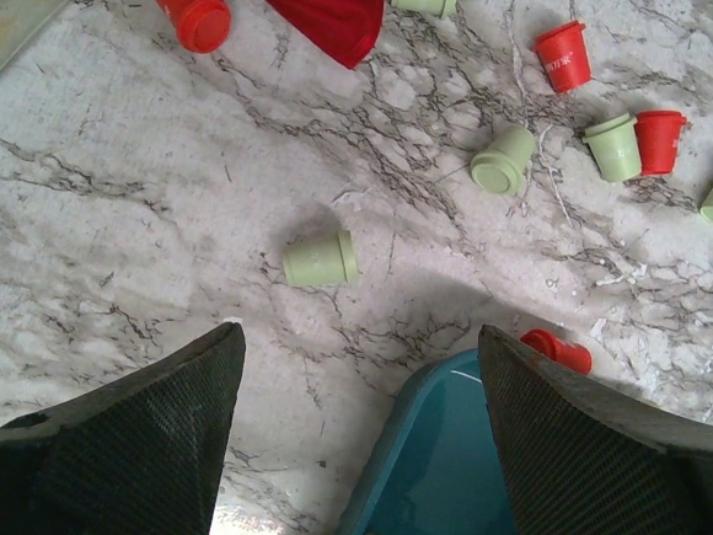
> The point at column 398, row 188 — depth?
32.6 centimeters
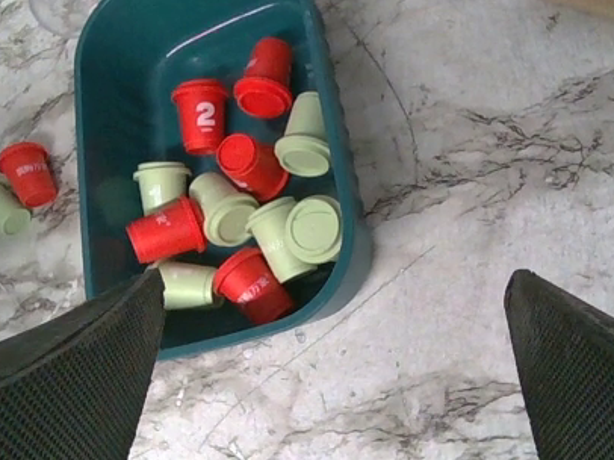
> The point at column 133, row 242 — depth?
35.7 centimeters
